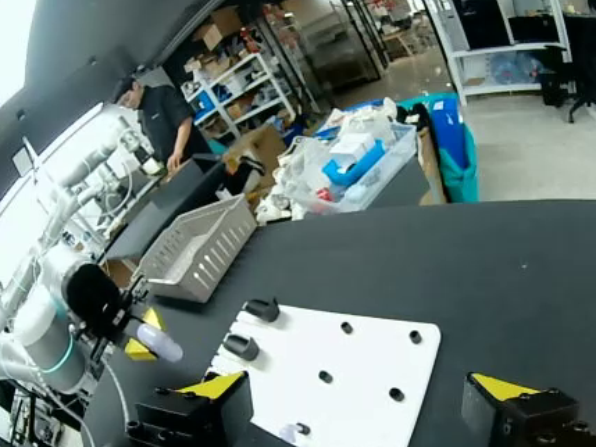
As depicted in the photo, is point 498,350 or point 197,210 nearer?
point 498,350

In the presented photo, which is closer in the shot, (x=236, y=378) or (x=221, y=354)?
(x=236, y=378)

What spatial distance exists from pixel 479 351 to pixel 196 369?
0.404 metres

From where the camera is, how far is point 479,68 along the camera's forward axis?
2328 mm

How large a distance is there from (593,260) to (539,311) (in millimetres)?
99

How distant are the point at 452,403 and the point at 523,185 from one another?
1645mm

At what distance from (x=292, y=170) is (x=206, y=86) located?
11.377ft

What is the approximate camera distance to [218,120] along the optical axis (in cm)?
430.4

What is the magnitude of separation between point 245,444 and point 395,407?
18.4 centimetres

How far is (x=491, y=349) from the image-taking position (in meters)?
0.203

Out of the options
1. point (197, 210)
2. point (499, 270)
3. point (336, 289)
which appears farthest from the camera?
point (197, 210)

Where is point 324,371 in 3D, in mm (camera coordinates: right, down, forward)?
(22, 148, 267)

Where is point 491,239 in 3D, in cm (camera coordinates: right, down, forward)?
(22.9, 1.3, 29.6)

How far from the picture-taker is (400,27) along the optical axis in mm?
4315

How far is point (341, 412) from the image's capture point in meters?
0.233

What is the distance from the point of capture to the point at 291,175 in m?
1.221

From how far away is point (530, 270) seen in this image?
0.773ft

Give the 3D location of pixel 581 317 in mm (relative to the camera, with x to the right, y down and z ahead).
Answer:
(257, 77, 164)

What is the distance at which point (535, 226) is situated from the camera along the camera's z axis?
269 millimetres

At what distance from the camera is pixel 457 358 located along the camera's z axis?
0.711 feet

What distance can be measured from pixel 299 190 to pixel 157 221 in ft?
2.825

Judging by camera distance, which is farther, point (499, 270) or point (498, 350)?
point (499, 270)

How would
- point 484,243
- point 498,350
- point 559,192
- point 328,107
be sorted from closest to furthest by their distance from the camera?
1. point 498,350
2. point 484,243
3. point 559,192
4. point 328,107
